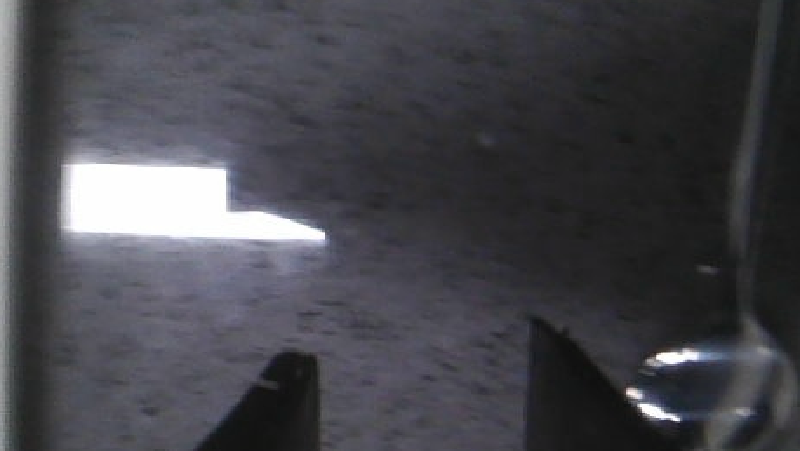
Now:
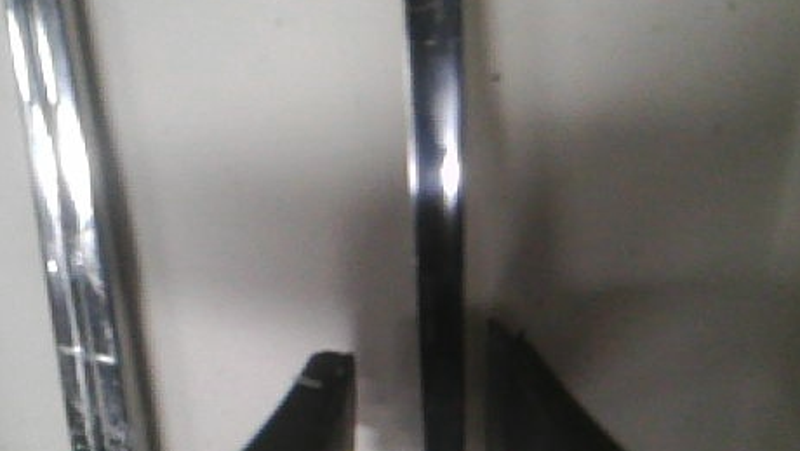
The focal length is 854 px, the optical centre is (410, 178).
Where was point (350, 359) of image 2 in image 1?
on the gripper
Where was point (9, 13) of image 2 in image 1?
out of view
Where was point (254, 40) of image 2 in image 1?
out of view
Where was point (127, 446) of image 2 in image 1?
out of view
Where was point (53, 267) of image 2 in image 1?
out of view
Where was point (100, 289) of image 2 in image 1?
out of view
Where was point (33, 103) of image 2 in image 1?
out of view
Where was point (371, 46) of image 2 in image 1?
out of view
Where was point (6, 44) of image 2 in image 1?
out of view
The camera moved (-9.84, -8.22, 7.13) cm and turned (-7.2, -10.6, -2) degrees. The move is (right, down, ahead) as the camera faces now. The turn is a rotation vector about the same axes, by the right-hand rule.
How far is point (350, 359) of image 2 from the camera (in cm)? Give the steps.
Same point in image 1: it moves with the camera, so can't triangulate
Depth ≈ 10.7 cm
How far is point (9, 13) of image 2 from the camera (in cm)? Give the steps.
Same point in image 1: out of view, so can't triangulate
Depth ≈ 12.4 cm
